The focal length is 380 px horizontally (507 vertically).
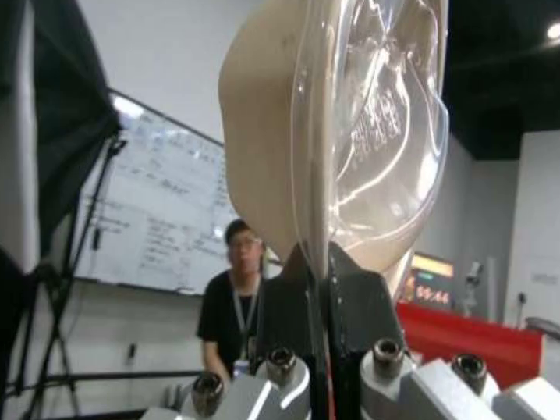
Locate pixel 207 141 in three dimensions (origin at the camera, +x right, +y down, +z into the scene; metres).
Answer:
(-0.546, -0.385, 2.920)

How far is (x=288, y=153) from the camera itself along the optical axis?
146 millimetres

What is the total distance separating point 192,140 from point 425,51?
2.723m

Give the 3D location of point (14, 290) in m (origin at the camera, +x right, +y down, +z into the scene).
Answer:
(-1.462, 0.331, 2.074)

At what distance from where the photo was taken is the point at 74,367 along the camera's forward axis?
248.4cm

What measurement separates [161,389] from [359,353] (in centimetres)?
313.8

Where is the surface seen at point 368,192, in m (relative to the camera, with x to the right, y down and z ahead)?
(0.044, -0.006, 0.188)

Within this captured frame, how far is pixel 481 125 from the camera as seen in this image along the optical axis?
17.999ft

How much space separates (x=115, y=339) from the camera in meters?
2.668

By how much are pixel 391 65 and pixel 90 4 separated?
2720mm

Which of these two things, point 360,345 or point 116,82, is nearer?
point 360,345

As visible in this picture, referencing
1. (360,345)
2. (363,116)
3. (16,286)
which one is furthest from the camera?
(16,286)

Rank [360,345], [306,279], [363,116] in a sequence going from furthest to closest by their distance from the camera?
[363,116] > [306,279] > [360,345]

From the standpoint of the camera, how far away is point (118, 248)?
2.431 metres

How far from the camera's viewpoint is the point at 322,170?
0.132 meters

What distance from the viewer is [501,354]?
0.353m

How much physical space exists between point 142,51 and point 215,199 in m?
0.931

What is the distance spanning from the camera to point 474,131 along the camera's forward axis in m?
5.505

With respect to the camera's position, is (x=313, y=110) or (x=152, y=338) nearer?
(x=313, y=110)

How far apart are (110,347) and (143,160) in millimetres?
1015

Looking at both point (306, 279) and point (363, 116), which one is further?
point (363, 116)

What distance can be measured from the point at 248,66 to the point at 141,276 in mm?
2573

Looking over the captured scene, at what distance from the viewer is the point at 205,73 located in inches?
118.82
